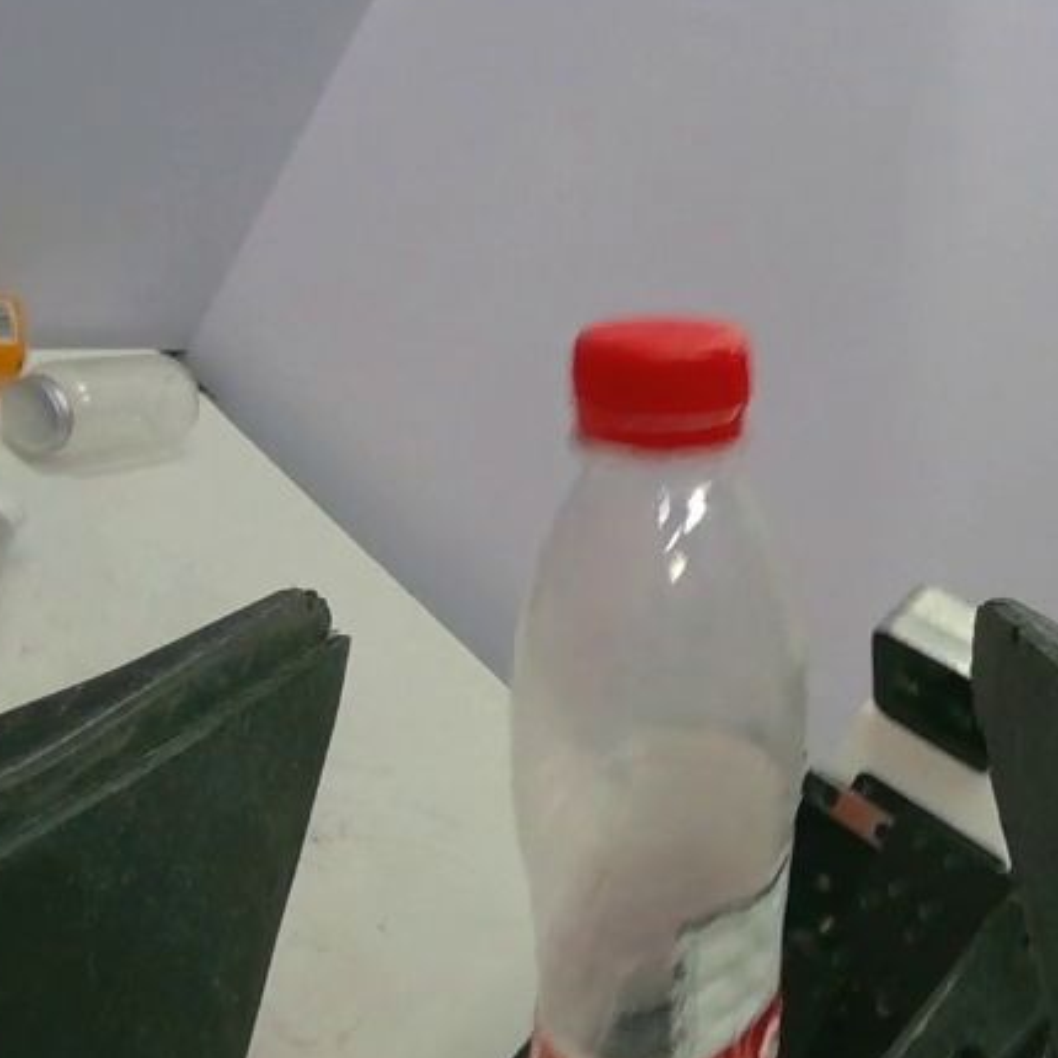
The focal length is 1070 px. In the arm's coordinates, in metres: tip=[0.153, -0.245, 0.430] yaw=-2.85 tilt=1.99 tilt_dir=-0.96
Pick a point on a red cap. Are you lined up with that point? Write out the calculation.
Red cap: pixel (687, 412)
Going straight down, the gripper lands: below the image
Offset right in the image ≈ -0.006 m
Offset up in the image ≈ 0.038 m
Image right, in the arm's axes = (cos(yaw), sin(yaw)) = (cos(-2.85), sin(-2.85)) = (-0.958, -0.287)
Image up, in the arm's axes = (-sin(yaw), cos(yaw)) = (0.287, -0.958)
Move = offset right * image right + offset up * image up = -0.006 * (-0.958, -0.287) + 0.038 * (0.287, -0.958) = (0.017, -0.035) m
New position = tip + move = (0.153, -0.245) + (0.017, -0.035) = (0.170, -0.280) m
Distance to move = sqrt(0.017^2 + (-0.035)^2) = 0.039 m
Lined up (within 0.02 m)? 0.039 >= 0.02, so no
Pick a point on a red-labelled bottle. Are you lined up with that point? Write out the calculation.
Red-labelled bottle: pixel (658, 700)
Going straight down, the gripper lands: below the image
Offset right in the image ≈ 0.019 m
Offset up in the image ≈ 0.031 m
Image right, in the arm's axes = (cos(yaw), sin(yaw)) = (cos(-2.85), sin(-2.85)) = (-0.958, -0.287)
Image up, in the arm's axes = (-sin(yaw), cos(yaw)) = (0.287, -0.958)
Move = offset right * image right + offset up * image up = 0.019 * (-0.958, -0.287) + 0.031 * (0.287, -0.958) = (-0.009, -0.035) m
New position = tip + move = (0.153, -0.245) + (-0.009, -0.035) = (0.144, -0.280) m
Distance to move = sqrt((-0.009)^2 + (-0.035)^2) = 0.036 m
Lined up (within 0.02 m)? 0.036 >= 0.02, so no
